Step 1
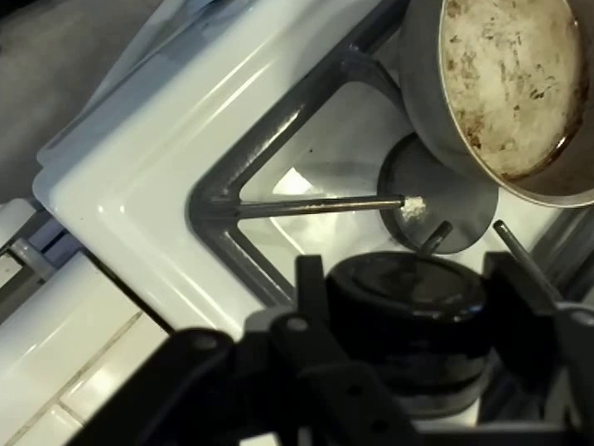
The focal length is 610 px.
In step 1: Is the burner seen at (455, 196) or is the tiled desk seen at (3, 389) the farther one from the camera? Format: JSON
{"answer": "burner"}

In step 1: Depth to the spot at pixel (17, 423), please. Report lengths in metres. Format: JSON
{"answer_m": 0.293}

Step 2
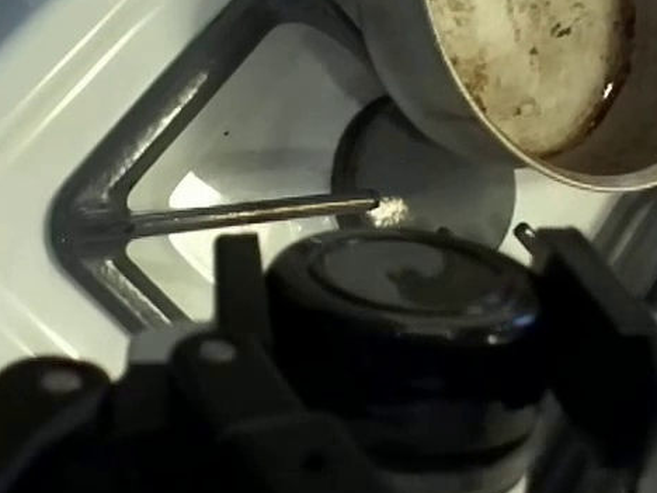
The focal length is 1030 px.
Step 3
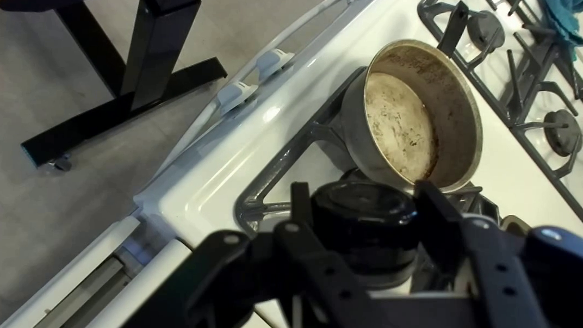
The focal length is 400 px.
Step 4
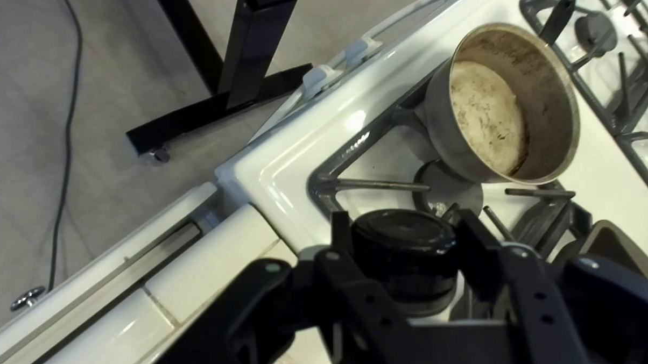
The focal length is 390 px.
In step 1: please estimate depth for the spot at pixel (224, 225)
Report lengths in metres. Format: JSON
{"answer_m": 0.321}

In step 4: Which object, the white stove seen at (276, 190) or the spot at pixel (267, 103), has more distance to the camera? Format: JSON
{"answer": "spot at pixel (267, 103)"}

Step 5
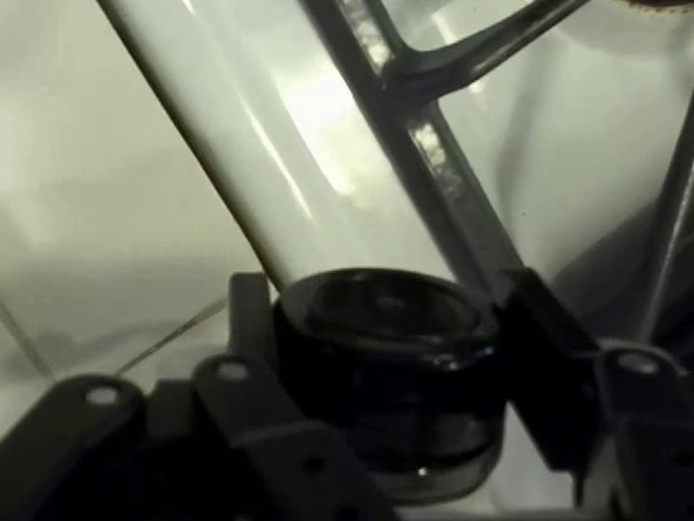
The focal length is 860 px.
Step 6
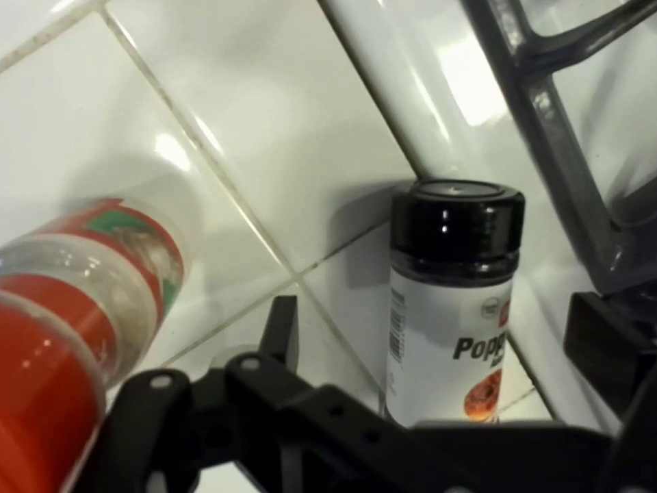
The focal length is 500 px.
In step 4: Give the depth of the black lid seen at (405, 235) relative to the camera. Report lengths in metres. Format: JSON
{"answer_m": 0.151}

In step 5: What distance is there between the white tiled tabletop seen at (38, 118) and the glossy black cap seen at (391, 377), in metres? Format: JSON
{"answer_m": 0.106}

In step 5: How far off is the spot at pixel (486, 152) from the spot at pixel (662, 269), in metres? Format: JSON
{"answer_m": 0.059}

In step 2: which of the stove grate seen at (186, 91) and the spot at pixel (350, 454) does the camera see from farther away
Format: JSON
{"answer": "stove grate seen at (186, 91)"}

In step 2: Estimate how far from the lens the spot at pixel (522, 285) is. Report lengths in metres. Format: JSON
{"answer_m": 0.164}

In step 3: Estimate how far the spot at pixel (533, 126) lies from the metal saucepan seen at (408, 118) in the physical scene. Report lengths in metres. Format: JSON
{"answer_m": 0.279}

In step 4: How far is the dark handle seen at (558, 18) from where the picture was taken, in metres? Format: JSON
{"answer_m": 0.435}

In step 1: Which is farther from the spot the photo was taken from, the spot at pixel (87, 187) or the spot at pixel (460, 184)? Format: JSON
{"answer": "spot at pixel (460, 184)"}

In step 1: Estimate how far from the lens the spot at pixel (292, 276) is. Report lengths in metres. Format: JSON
{"answer_m": 0.361}

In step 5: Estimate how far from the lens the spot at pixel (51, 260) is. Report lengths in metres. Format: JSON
{"answer_m": 0.198}

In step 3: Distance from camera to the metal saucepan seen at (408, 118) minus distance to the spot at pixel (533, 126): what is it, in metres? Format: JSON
{"answer_m": -0.149}

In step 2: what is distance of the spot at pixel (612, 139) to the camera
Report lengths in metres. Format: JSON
{"answer_m": 0.416}

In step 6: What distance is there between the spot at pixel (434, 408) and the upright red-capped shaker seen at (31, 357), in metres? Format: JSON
{"answer_m": 0.128}

